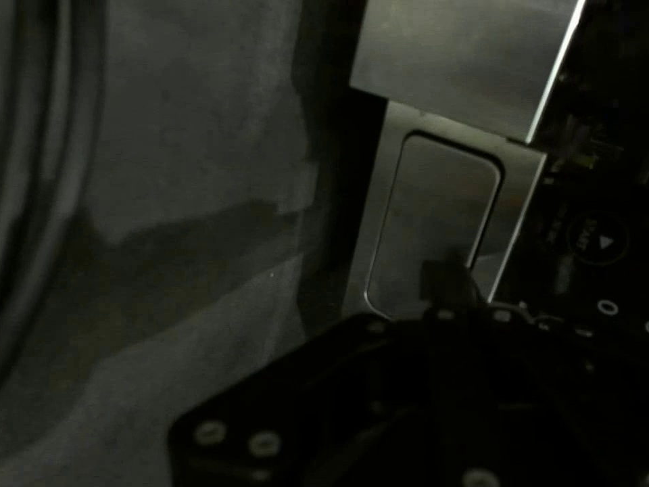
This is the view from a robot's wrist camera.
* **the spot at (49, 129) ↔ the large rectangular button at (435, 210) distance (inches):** 4.0
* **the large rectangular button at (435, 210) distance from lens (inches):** 5.9
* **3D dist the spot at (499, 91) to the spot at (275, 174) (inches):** 2.8
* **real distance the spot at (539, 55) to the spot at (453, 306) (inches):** 2.6
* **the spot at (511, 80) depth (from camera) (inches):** 4.4
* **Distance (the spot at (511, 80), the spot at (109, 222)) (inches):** 3.9
